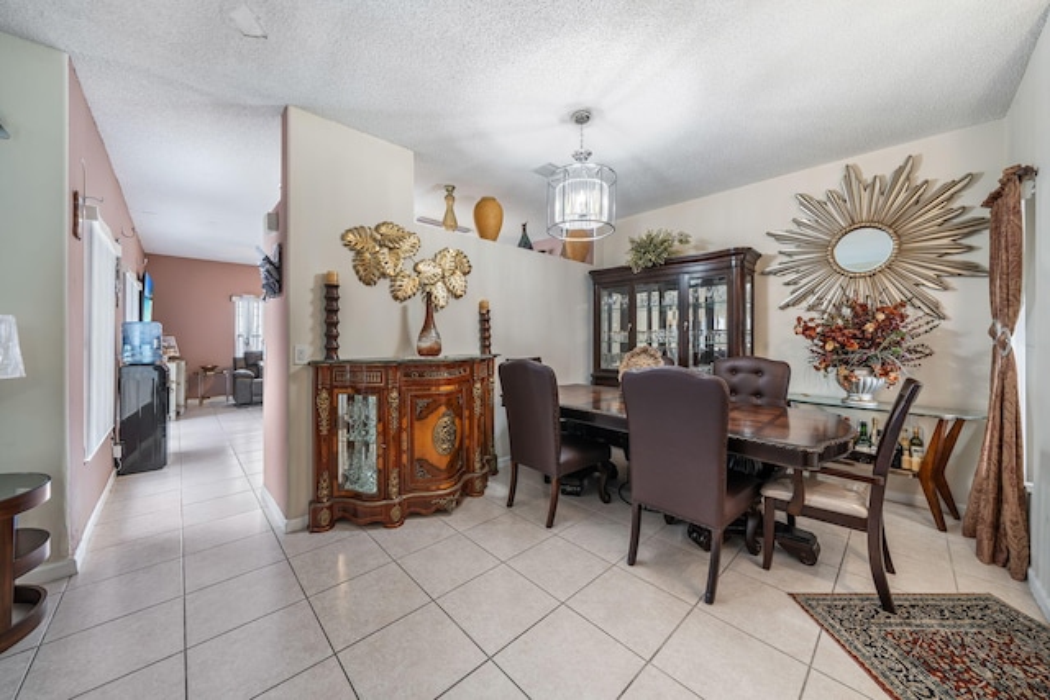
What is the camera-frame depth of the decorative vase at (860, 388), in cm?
279.9
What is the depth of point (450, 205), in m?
3.404
